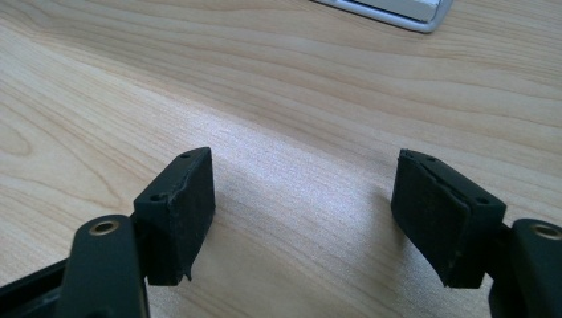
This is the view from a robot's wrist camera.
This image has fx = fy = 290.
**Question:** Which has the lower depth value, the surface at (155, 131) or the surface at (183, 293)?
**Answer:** The surface at (183, 293).

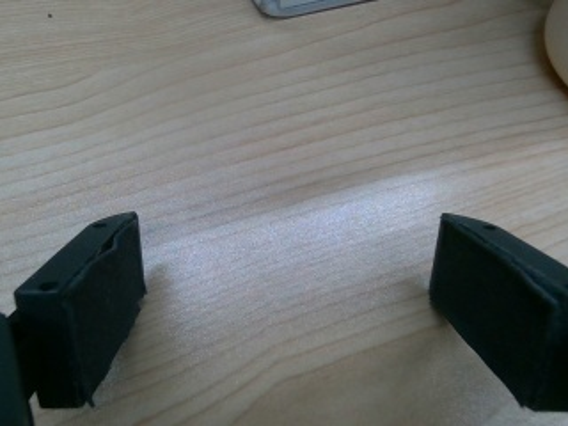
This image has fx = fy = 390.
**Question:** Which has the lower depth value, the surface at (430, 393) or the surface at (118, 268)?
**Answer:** The surface at (118, 268).

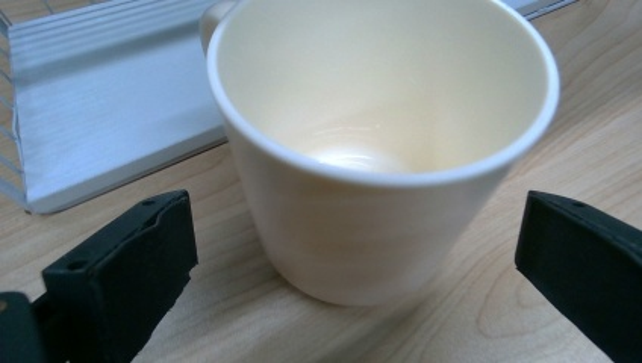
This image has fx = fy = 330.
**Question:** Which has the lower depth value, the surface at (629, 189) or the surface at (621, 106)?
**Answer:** The surface at (629, 189).

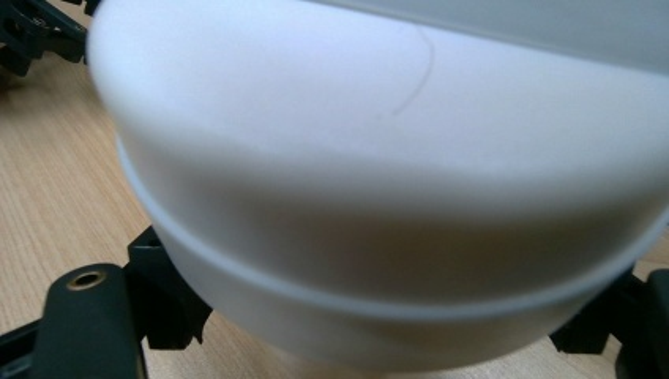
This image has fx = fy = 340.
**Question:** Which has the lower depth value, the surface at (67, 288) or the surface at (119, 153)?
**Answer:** The surface at (67, 288).

